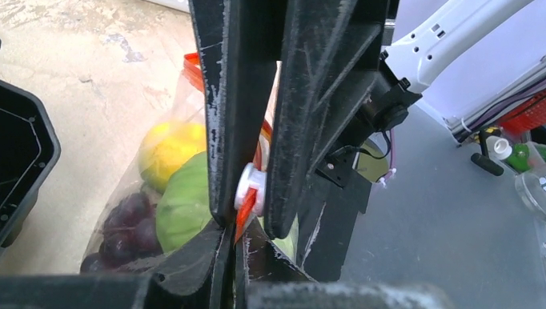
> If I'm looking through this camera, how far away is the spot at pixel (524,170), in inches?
Approximately 31.8 in.
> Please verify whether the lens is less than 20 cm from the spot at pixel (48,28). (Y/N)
N.
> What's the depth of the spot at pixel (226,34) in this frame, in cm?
9.1 cm from the camera.
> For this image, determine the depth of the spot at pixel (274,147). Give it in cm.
Close to 9.3 cm.
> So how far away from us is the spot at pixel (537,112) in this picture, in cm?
Estimated at 83.0 cm.
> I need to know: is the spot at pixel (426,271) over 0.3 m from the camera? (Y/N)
Y.
